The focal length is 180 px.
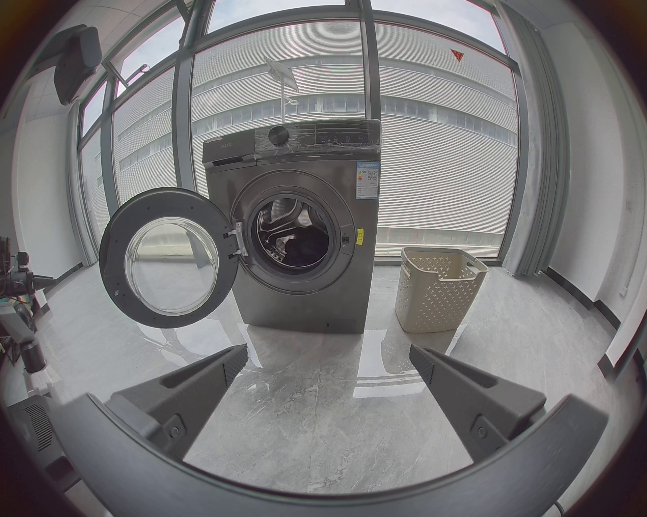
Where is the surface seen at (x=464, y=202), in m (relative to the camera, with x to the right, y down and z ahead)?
(1.154, -0.460, 1.160)

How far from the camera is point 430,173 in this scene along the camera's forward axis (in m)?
1.09

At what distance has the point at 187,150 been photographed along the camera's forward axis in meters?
1.07

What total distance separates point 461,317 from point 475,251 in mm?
1087

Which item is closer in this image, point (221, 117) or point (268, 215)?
point (268, 215)

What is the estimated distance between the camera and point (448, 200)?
3.834ft

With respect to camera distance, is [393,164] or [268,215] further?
[393,164]

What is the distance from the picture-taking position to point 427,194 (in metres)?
1.17

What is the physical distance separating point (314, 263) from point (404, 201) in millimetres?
947

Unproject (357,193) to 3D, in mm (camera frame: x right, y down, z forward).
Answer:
(101, -194, 501)

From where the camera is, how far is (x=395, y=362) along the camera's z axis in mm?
621

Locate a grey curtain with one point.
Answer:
(543, 168)

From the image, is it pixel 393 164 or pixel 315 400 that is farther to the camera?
pixel 393 164

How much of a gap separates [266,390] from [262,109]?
64.68 inches

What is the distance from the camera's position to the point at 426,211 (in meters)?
1.23

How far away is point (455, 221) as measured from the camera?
1241 mm

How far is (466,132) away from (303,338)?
176.6cm

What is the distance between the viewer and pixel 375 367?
0.61 m
